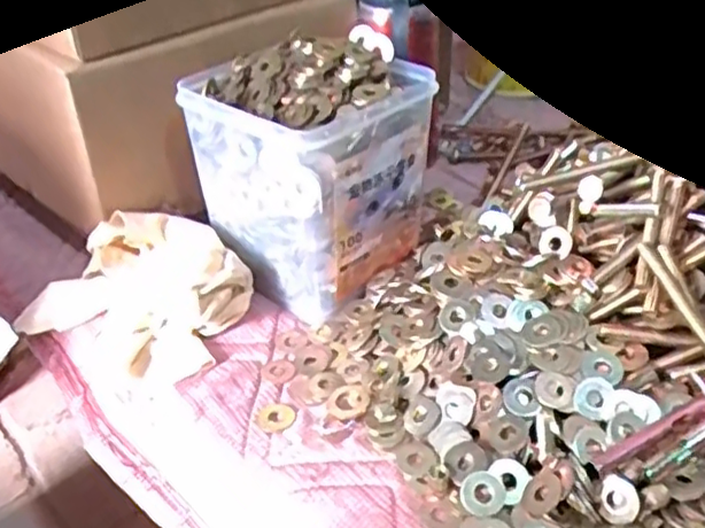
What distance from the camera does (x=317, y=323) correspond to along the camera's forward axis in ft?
1.795

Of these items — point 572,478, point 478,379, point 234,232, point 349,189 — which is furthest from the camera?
point 234,232

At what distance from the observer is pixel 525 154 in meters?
0.742

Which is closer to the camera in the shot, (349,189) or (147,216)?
(349,189)

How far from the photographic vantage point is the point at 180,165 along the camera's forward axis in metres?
0.595

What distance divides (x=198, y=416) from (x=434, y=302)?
0.180 meters

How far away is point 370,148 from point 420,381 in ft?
0.538

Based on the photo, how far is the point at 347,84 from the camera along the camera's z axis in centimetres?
52.4

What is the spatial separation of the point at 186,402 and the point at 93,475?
0.564m

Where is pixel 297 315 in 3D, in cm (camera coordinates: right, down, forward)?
(-4.2, 4.0, 55.4)

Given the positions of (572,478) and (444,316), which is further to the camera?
(444,316)

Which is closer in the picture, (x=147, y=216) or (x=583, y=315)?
(x=583, y=315)

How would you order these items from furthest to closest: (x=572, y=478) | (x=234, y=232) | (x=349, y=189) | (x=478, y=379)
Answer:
1. (x=234, y=232)
2. (x=349, y=189)
3. (x=478, y=379)
4. (x=572, y=478)

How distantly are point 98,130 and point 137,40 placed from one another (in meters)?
0.083

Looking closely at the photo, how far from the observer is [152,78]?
56.6 cm

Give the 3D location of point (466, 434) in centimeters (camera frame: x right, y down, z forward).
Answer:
(6.9, 10.3, 43.4)

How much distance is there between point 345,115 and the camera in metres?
0.499

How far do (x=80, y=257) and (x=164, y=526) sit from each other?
25.7 cm

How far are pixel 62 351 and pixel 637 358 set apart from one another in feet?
1.413

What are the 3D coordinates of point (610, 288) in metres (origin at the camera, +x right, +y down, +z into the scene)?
(0.169, 0.016, 0.469)

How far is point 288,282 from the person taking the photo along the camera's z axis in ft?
1.815

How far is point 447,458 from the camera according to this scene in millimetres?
423

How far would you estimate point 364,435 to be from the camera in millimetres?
453
